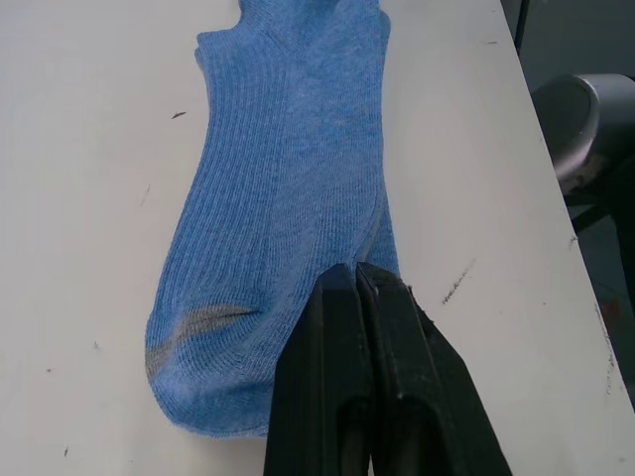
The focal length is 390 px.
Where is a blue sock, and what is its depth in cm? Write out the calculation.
Pixel: (288, 202)
Edges: (187, 199), (391, 235)
Apparent size = sqrt((391 - 187)^2 + (235 - 199)^2) = 207 px
True size ≈ 7.3 cm
Distance from the camera = focal length * true size / apparent size = 390 * 7.3 / 207 = 13.8 cm
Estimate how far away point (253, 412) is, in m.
0.093
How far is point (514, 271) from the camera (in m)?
0.130
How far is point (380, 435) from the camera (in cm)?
6.0
